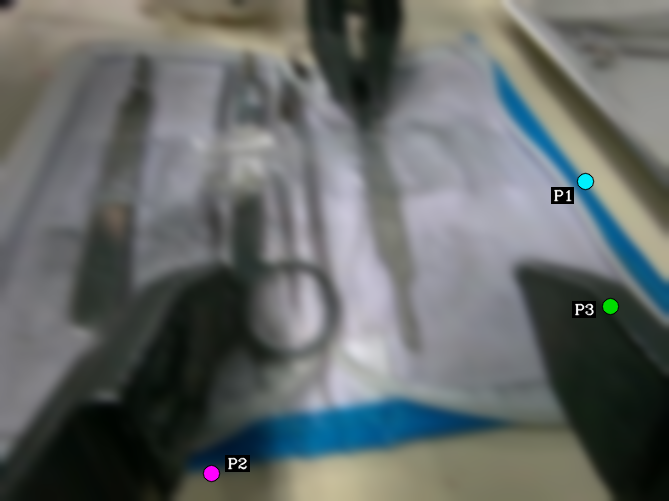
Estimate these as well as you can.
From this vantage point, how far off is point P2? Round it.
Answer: Approx. 8 cm.
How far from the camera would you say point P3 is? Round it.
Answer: Approx. 7 cm.
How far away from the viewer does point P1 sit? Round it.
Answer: Approx. 13 cm.
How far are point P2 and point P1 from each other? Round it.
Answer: Approx. 14 cm.
